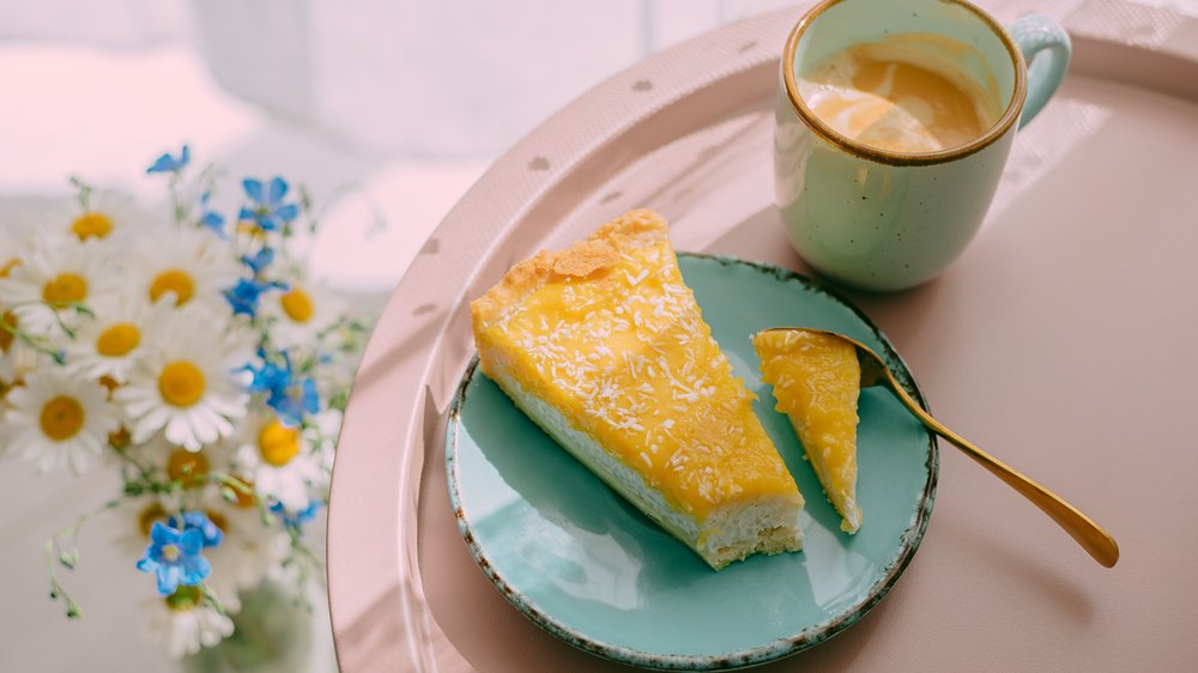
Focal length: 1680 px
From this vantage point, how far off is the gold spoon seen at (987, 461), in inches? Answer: 22.8 in
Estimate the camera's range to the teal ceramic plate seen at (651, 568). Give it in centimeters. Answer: 56.8 cm
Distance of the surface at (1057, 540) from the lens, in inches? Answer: 22.9 in
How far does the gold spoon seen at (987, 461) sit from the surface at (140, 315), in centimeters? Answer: 29.5 cm
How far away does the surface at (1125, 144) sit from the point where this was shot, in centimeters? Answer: 69.0 cm
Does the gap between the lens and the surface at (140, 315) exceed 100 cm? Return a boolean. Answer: false
